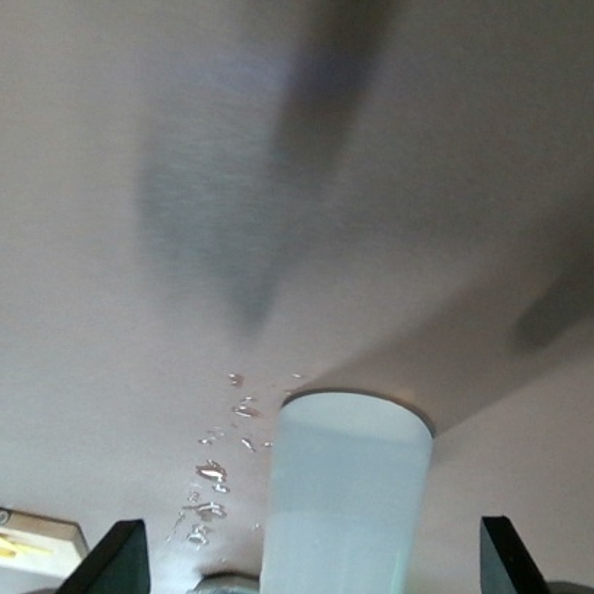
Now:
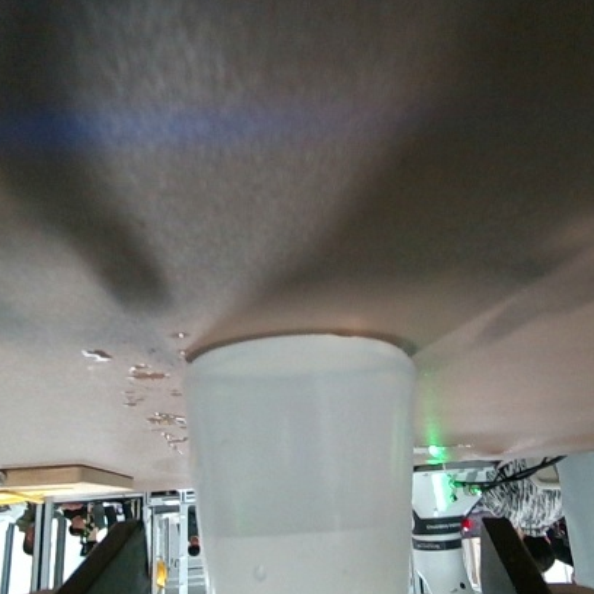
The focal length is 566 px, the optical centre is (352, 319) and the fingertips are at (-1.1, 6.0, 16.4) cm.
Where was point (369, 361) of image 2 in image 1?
[407, 435]
